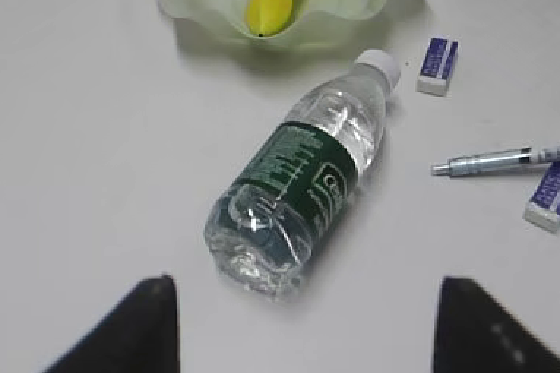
How far am I from the bottle at (266, 224), measured at the fingertips (centimetres)? Round it.
Answer:
24 cm
How far apart are the jaw tips and the white cap at (377, 59) (centimetres)? Round it.
Answer:
34 cm
